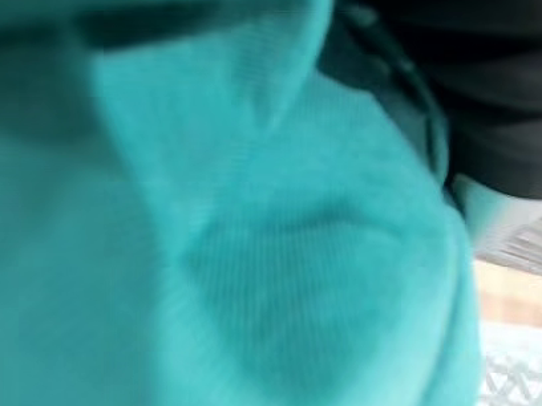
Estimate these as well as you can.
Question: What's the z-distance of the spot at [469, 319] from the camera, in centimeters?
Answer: I'd estimate 8.3 centimeters.

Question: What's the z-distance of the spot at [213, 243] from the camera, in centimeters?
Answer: I'd estimate 6.0 centimeters.

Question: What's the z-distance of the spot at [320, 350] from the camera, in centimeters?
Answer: I'd estimate 6.3 centimeters.

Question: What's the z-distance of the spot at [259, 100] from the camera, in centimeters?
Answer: I'd estimate 6.3 centimeters.

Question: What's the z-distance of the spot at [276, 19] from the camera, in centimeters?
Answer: I'd estimate 6.2 centimeters.

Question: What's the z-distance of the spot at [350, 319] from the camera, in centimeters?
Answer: I'd estimate 6.5 centimeters.

